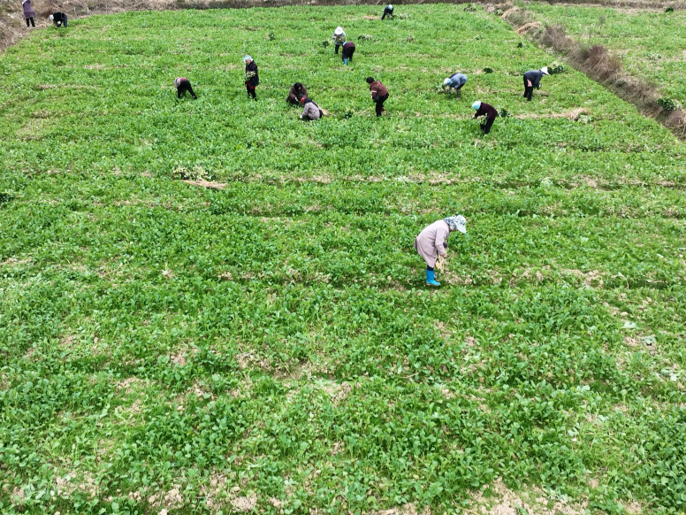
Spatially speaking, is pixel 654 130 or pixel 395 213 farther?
pixel 654 130

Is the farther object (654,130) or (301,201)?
(654,130)

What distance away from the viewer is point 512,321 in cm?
995

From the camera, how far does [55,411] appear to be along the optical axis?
752 centimetres

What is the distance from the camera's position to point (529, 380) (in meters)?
8.73

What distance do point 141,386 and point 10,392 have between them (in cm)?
200

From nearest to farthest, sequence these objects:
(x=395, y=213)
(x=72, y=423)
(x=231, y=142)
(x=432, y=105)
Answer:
1. (x=72, y=423)
2. (x=395, y=213)
3. (x=231, y=142)
4. (x=432, y=105)

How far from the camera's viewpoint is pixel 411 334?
940 cm

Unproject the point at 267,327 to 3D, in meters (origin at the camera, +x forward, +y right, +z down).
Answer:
(9.36, -1.42, 1.30)

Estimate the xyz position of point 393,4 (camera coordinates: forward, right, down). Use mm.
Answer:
(37770, 3565, -18287)

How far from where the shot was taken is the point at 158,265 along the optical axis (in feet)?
35.3

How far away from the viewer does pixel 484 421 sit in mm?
7914

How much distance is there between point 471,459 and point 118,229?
9.14 m

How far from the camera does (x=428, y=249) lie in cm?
1037

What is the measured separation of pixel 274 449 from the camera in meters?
7.29

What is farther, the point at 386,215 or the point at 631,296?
the point at 386,215

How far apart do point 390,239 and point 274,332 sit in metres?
4.00

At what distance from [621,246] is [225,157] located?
1073cm

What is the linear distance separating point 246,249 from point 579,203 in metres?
8.79

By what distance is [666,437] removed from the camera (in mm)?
7822

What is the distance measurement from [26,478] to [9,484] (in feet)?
0.69

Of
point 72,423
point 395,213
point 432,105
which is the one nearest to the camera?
point 72,423

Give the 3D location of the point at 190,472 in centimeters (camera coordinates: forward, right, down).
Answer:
(678, -209, 294)
